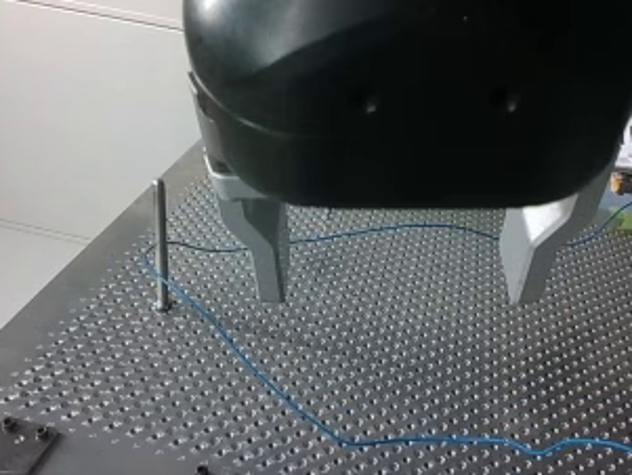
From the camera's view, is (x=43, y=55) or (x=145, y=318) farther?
(x=43, y=55)

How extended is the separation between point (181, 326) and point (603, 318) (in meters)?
0.513

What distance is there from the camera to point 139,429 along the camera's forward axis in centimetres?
57.3

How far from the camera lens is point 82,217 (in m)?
1.897

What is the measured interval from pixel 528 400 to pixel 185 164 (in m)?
0.628

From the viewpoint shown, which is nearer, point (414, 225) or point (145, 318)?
point (145, 318)

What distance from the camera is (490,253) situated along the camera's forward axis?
0.888 metres

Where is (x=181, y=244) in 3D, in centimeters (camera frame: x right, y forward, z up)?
(-17.1, 82.6, -1.0)

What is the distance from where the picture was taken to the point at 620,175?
32.24 inches

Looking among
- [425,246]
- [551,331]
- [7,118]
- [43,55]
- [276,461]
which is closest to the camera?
[276,461]

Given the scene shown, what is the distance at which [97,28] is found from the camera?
1.581 meters

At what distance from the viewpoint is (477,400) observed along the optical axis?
0.643 m

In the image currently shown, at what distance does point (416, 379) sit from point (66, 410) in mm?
337

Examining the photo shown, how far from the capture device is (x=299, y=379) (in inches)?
25.28

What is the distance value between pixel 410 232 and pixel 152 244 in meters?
0.356

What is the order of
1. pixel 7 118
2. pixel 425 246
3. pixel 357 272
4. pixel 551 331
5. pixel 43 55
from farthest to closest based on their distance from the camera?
pixel 7 118 → pixel 43 55 → pixel 425 246 → pixel 357 272 → pixel 551 331

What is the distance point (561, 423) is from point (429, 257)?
299mm

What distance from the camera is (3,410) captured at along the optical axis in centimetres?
57.5

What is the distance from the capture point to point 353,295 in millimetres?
773

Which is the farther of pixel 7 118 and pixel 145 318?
pixel 7 118

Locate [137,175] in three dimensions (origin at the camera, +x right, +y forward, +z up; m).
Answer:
(-0.484, 1.775, 0.168)

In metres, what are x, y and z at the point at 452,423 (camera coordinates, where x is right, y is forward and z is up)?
(0.133, 0.612, -0.181)

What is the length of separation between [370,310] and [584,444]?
271mm
